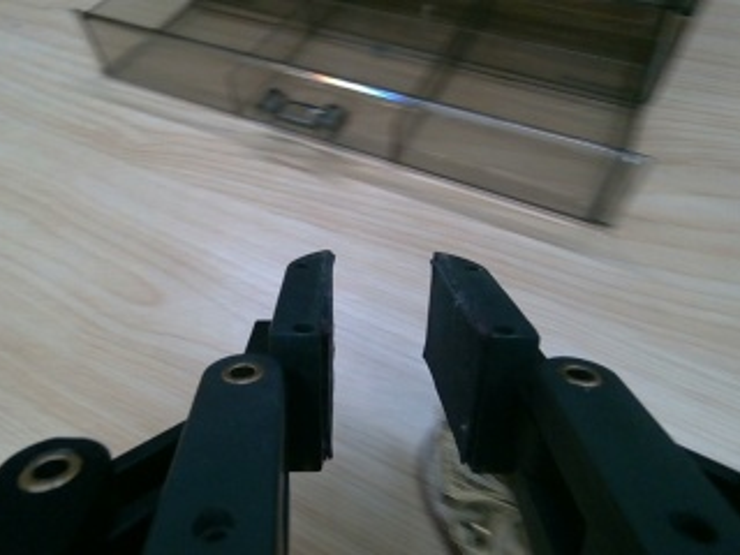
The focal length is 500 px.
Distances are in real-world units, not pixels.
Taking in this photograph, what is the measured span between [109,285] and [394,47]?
6.60 inches

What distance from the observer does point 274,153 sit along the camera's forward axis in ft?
0.640

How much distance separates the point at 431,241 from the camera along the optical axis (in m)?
0.169

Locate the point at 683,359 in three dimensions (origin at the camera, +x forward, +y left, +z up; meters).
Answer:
(0.144, -0.087, -0.023)

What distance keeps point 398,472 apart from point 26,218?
156mm

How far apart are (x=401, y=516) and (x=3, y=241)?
15.9cm

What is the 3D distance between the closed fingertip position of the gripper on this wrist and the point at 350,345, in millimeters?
36

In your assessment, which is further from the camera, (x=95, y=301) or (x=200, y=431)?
(x=95, y=301)

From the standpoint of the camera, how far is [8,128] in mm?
205

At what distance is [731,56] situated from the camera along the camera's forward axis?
23.2 cm

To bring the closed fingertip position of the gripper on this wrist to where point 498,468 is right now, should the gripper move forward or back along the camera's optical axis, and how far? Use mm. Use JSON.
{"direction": "back", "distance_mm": 32}

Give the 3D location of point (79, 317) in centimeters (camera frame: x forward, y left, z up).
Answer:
(14.9, 8.9, -1.2)

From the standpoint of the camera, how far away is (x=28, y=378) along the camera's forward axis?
13.7cm

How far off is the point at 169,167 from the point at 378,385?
0.119m

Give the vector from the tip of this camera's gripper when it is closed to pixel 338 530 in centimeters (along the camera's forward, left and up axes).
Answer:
(0.3, 1.0, -5.2)

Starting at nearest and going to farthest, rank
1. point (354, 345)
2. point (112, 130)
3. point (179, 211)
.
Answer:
point (354, 345), point (179, 211), point (112, 130)

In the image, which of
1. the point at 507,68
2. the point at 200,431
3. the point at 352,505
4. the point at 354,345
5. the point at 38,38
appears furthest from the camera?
the point at 38,38

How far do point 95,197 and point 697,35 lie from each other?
274 millimetres

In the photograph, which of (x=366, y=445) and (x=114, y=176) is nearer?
(x=366, y=445)

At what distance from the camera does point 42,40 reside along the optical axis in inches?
9.78

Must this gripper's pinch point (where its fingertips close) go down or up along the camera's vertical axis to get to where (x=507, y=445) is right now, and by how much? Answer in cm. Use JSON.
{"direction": "down", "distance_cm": 2.0}

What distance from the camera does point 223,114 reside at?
21.0cm

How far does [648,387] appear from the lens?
0.139 meters

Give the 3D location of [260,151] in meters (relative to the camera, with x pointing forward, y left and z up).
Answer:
(0.196, 0.043, 0.050)

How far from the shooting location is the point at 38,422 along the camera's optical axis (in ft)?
0.423

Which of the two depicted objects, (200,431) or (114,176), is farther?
(114,176)
